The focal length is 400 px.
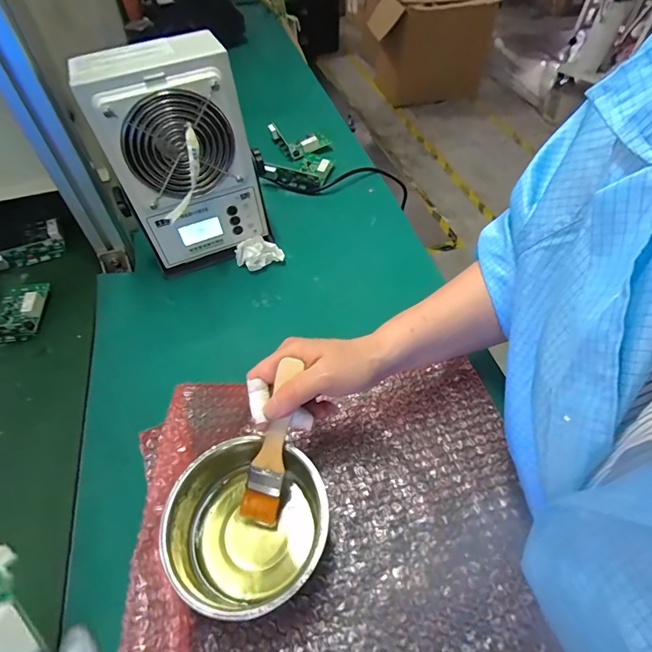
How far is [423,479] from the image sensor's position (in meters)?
0.370

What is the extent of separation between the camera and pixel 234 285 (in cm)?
54.6

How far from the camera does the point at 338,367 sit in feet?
0.981

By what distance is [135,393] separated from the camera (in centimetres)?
48.1

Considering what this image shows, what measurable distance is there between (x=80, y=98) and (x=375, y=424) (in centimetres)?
41.5

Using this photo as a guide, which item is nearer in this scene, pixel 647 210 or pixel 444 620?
pixel 647 210

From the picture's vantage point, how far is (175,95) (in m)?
0.391

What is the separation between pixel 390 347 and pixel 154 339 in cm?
31.7

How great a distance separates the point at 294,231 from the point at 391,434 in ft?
1.115

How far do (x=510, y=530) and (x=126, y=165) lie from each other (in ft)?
1.695

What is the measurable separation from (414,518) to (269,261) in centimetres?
37.2

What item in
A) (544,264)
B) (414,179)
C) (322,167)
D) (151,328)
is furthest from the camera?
(414,179)

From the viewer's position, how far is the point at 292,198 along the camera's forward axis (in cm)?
65.6

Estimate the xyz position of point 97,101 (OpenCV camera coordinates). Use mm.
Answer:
(-211, -208, 366)

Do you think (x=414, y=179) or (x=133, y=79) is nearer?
(x=133, y=79)

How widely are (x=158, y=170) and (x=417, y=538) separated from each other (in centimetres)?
45.5

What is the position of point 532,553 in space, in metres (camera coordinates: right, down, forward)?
(0.105, 0.116, 0.202)

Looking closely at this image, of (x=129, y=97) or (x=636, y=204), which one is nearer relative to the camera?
(x=636, y=204)

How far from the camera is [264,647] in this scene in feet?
0.993

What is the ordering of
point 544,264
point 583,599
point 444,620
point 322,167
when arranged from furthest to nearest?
point 322,167
point 444,620
point 544,264
point 583,599

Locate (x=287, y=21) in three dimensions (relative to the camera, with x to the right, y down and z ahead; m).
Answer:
(-0.131, -1.048, 1.361)

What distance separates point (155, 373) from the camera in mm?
484

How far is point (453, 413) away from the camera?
0.411 metres
